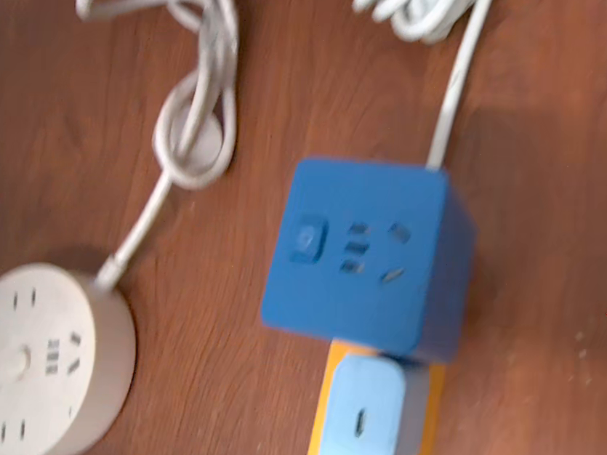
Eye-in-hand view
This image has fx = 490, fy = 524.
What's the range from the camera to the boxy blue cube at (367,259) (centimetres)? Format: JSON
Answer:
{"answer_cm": 17}
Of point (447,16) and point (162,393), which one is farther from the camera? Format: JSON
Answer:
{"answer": "point (162,393)"}
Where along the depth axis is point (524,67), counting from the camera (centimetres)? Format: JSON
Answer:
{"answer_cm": 25}
